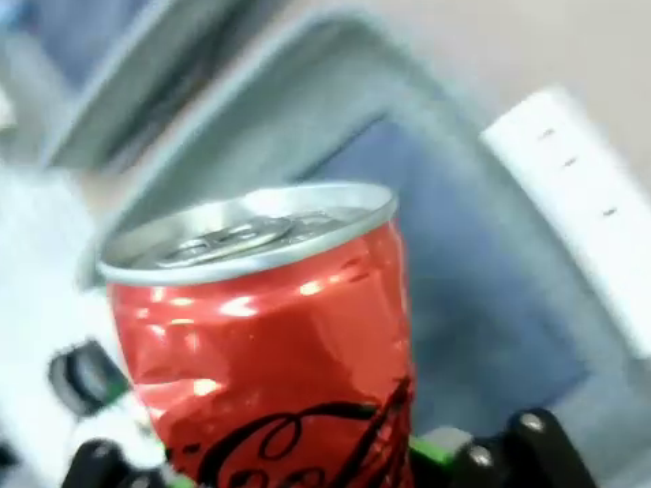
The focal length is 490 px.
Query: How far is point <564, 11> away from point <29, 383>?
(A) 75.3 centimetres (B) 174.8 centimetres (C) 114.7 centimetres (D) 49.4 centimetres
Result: A
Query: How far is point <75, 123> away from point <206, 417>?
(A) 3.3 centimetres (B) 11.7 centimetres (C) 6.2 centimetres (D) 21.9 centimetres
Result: D
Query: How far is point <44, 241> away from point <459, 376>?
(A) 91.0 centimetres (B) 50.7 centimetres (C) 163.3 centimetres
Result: B
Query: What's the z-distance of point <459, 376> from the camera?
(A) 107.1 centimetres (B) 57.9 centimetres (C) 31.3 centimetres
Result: C
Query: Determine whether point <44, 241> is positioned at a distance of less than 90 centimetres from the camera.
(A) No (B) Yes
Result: B
